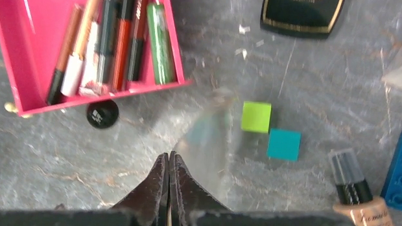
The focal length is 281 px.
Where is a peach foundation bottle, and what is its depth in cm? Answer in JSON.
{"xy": [370, 221], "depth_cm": 20.7}
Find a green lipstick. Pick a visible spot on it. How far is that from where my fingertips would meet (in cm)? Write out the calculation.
Where the fingertips would meet: pixel (169, 159), depth: about 15.0 cm
Green lipstick: pixel (160, 37), depth: about 23.7 cm
Forward = object depth - fingertip depth = 23.7 - 15.0 = 8.7 cm
Right of the fingertips: about -0.9 cm
Down from the fingertips: about -9.4 cm
Straight-line distance = sqrt(forward^2 + right^2 + down^2) = sqrt(8.7^2 + (-0.9)^2 + (-9.4)^2) = 12.8 cm
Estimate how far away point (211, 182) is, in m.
0.280
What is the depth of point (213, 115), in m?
0.285
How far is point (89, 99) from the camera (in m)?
0.238
